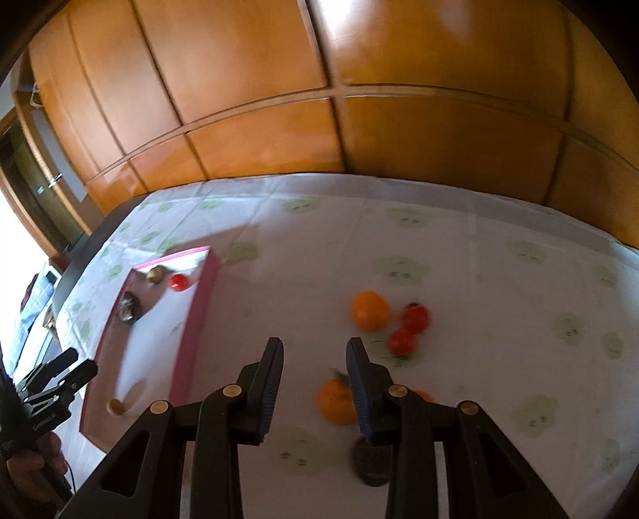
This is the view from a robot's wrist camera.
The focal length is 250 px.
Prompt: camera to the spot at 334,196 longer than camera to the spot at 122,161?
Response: no

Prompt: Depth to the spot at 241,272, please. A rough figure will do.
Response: 13 inches

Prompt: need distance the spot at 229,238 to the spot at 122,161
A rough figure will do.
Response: 29 inches

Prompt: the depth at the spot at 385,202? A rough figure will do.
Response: 14 inches

